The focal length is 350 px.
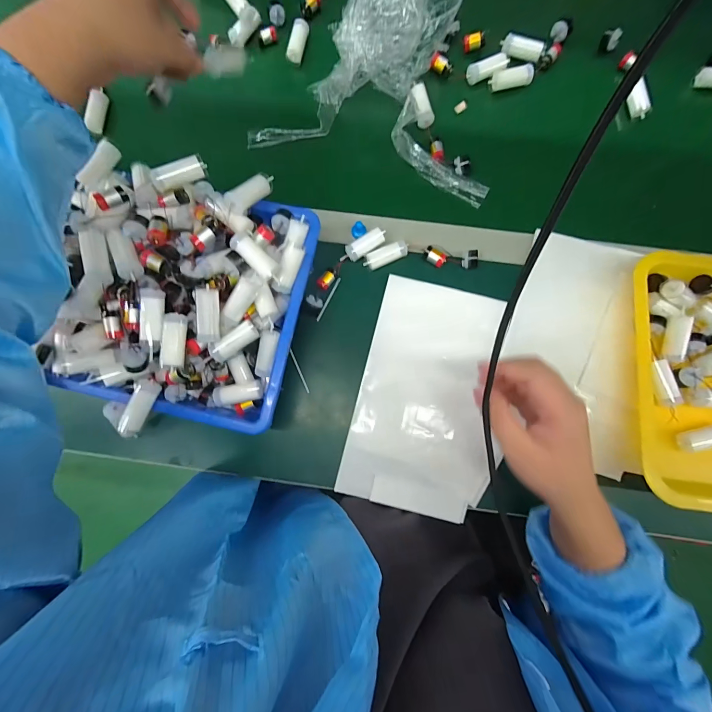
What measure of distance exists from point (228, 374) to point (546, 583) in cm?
37.1

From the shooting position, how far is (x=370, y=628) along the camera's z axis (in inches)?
7.29

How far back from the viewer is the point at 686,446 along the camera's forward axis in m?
0.346

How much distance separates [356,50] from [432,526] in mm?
566

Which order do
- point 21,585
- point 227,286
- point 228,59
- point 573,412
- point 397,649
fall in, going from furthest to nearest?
point 228,59 > point 227,286 > point 573,412 > point 397,649 > point 21,585

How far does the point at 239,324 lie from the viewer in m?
0.341

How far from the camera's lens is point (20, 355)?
0.762 ft

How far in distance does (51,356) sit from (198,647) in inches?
13.23

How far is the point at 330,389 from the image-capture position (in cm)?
41.1

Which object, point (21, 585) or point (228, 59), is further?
point (228, 59)

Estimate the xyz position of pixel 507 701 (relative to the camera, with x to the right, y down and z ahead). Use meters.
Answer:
(0.094, 0.216, 0.216)

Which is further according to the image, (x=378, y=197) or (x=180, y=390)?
(x=378, y=197)

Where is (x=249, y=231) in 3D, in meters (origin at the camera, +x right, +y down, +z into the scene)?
(-0.107, -0.125, 0.347)

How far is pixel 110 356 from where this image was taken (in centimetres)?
34.8

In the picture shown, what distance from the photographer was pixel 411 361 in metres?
0.413

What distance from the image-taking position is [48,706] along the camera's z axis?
0.131 metres

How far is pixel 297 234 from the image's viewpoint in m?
0.358

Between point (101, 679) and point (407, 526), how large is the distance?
0.285 meters

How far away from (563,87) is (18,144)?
0.710 metres

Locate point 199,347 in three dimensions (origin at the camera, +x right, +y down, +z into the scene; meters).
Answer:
(-0.153, -0.009, 0.337)

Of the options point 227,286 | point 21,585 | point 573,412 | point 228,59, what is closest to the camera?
point 21,585

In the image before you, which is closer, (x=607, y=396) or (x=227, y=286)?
(x=227, y=286)

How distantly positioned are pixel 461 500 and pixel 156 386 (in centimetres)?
35.0
